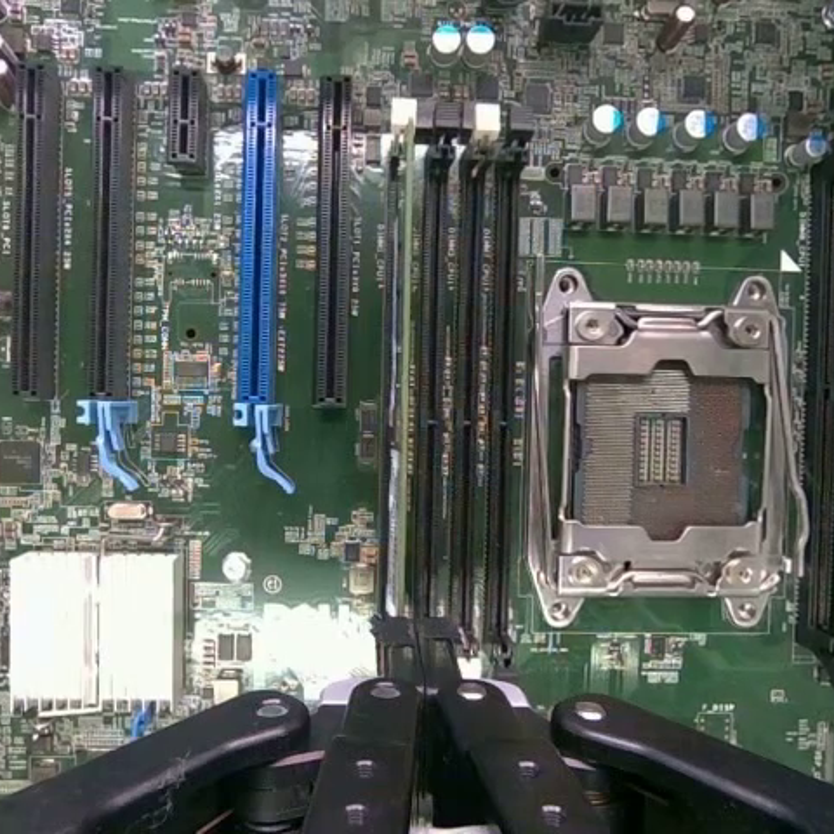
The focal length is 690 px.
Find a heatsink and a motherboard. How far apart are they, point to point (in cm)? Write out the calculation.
Heatsink: at (96, 621), depth ≈ 18.4 cm
Motherboard: at (289, 322), depth ≈ 19.5 cm
Gap in the image plane ≈ 9.7 cm
Depth gap = 19.5 − 18.4 = 1.1 cm
Straight-line distance = √(gap in the image plane² + depth gap²) = √(9.7² + 1.1²) = 9.8 cm
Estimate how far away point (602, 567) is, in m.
0.20
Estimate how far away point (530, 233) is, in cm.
19.7
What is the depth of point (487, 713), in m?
0.10
